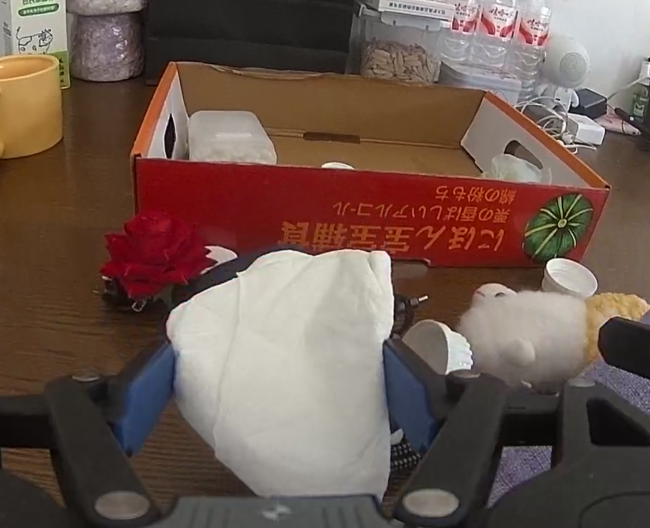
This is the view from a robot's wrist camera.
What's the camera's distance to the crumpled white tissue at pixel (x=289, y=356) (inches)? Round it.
6 in
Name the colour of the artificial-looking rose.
The rose is deep red.
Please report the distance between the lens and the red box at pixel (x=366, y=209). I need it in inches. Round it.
12 in
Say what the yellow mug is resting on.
The yellow mug is resting on the brown wooden table.
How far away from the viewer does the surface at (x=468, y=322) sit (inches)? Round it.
10 in
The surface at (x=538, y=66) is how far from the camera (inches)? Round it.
28 in
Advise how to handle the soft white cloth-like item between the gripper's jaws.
Grip it gently but securely.
